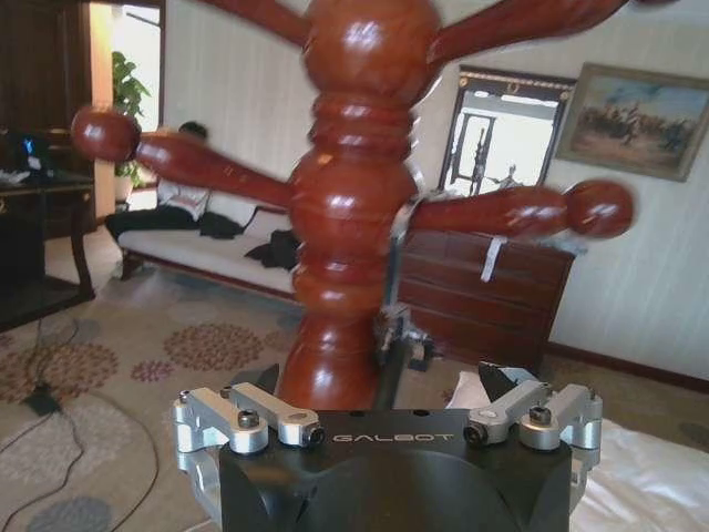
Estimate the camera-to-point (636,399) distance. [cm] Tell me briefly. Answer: 289 centimetres, roughly.
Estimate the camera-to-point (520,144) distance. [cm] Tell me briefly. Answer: 299 centimetres, roughly.
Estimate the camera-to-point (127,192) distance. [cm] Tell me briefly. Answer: 504 centimetres, roughly.
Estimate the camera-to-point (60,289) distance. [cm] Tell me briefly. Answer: 289 centimetres, roughly.
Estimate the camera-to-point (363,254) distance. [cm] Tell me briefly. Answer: 27 centimetres, roughly.
